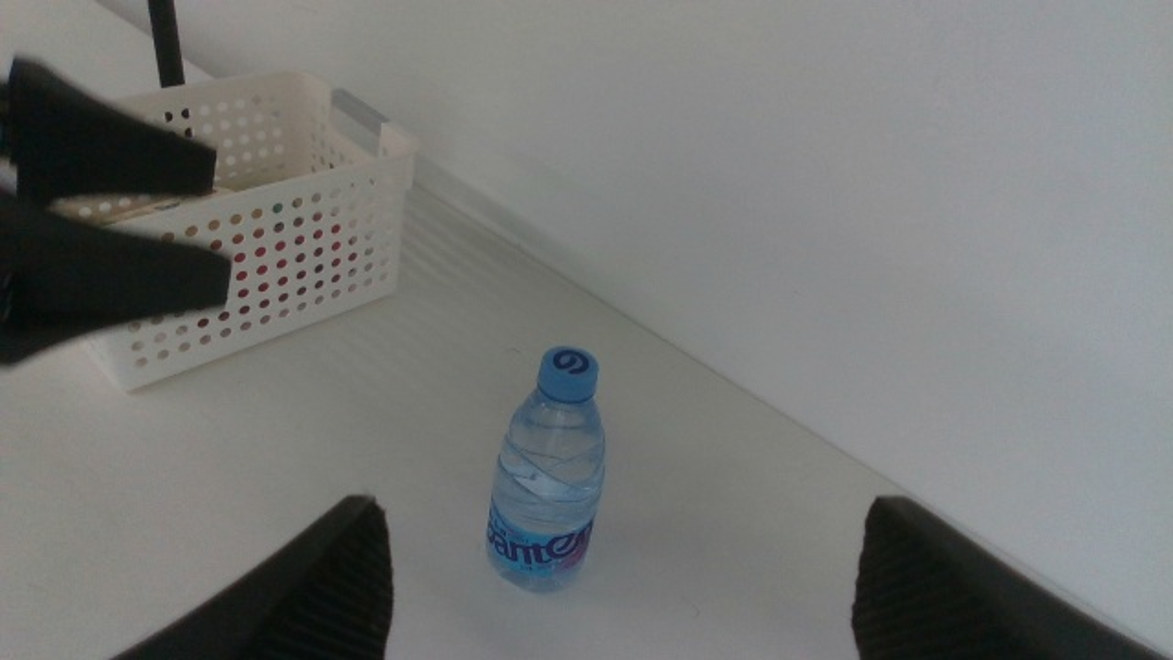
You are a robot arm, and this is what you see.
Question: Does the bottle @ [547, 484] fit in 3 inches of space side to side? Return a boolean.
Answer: True

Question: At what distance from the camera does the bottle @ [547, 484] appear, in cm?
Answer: 45.0

